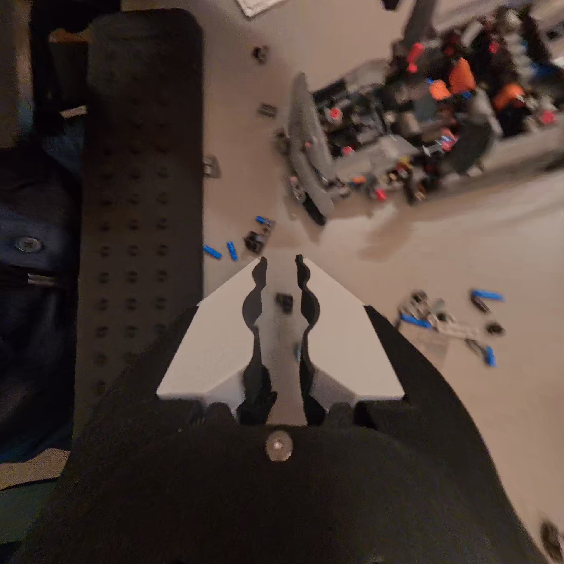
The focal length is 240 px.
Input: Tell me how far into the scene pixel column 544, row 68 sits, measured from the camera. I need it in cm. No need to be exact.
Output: 15
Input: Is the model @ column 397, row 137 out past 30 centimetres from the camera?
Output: No.
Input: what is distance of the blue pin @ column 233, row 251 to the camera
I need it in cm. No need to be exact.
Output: 20
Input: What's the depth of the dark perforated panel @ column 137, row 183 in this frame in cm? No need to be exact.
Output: 20
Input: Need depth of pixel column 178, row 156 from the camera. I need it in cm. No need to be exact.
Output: 20
